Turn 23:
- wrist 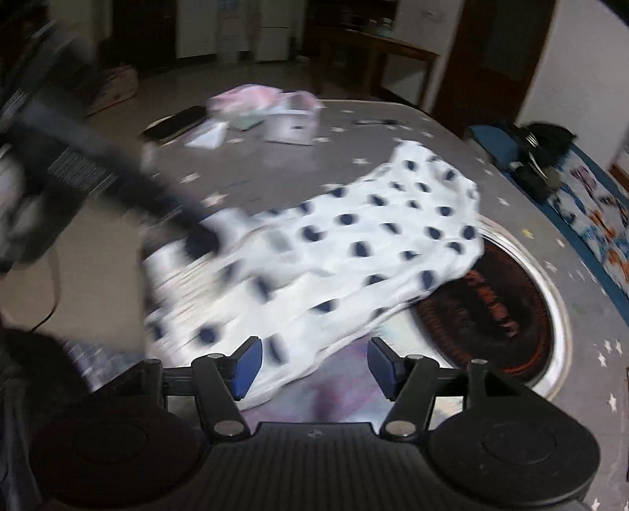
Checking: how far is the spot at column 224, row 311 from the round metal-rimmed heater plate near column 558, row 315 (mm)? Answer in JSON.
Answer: {"estimate_mm": 430}
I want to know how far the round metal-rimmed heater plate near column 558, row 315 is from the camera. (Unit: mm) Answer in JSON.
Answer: {"estimate_mm": 307}
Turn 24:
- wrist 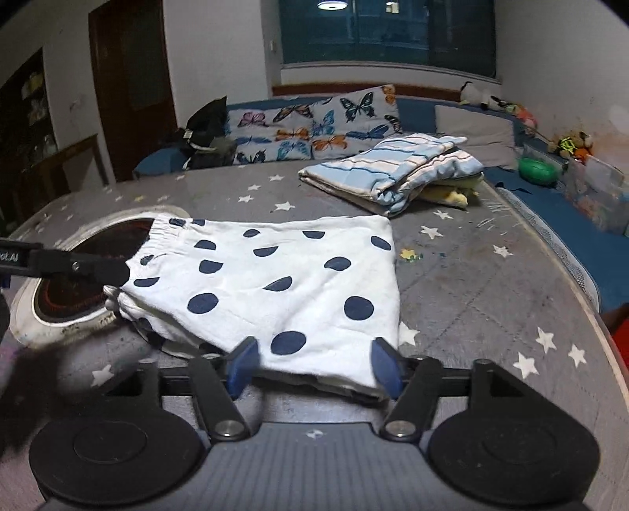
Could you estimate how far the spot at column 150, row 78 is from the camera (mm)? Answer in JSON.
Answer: {"estimate_mm": 1853}
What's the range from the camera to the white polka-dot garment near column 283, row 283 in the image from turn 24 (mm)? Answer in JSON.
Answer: {"estimate_mm": 208}
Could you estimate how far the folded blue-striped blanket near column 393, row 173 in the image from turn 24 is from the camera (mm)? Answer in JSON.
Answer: {"estimate_mm": 342}
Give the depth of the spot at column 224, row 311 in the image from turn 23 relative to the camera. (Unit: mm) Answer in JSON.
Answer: {"estimate_mm": 221}
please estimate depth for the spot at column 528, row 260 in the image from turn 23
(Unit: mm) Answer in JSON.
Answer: {"estimate_mm": 368}
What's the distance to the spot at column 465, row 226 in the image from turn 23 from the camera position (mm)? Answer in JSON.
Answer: {"estimate_mm": 348}
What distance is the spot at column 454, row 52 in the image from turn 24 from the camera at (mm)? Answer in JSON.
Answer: {"estimate_mm": 1893}
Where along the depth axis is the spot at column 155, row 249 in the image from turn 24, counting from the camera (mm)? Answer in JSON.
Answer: {"estimate_mm": 247}
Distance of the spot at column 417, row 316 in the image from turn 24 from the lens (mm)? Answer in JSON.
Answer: {"estimate_mm": 221}
